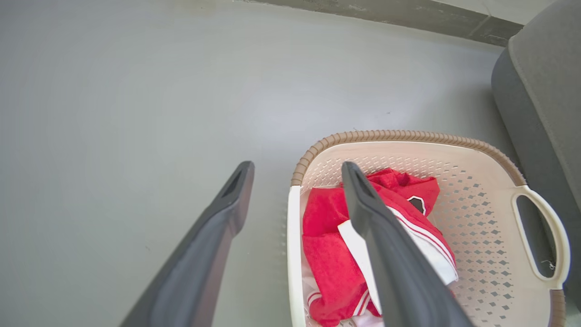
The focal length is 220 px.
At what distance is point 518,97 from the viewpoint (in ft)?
1.197

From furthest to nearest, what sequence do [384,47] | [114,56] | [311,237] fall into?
[384,47] → [114,56] → [311,237]

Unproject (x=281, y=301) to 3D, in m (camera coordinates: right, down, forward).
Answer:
(-0.011, 0.190, 0.284)

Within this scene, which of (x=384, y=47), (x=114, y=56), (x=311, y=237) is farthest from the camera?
(x=384, y=47)

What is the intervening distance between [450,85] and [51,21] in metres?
0.846

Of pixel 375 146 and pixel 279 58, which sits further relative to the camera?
pixel 279 58

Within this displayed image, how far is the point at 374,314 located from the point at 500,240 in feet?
0.561

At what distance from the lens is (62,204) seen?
0.280 m

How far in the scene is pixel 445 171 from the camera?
301 millimetres

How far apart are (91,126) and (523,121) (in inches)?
27.77

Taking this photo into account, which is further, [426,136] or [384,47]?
[384,47]

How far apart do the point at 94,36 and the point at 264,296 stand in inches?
20.55

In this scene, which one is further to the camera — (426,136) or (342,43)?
(342,43)

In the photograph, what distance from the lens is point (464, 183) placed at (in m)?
0.286

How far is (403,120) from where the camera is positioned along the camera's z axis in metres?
0.459

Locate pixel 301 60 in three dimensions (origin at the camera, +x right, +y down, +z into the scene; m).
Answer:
(0.025, -0.199, 0.460)

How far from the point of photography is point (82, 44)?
1.217 ft

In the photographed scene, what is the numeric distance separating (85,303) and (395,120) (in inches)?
22.25

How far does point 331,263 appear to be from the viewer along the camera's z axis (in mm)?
229

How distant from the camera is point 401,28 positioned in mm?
564

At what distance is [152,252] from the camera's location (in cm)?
28.4

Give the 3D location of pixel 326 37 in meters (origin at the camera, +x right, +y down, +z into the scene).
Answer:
(0.083, -0.267, 0.498)

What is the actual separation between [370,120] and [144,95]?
16.13 inches
